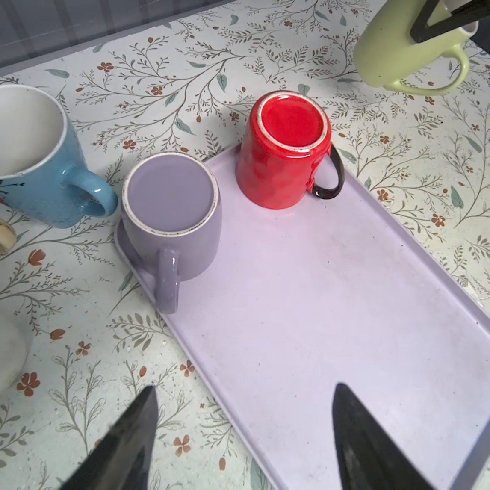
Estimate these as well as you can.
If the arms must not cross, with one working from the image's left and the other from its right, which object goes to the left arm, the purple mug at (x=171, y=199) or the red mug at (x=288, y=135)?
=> the purple mug
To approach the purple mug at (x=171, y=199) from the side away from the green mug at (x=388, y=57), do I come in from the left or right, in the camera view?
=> left
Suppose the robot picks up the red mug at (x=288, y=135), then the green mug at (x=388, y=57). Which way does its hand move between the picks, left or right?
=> right
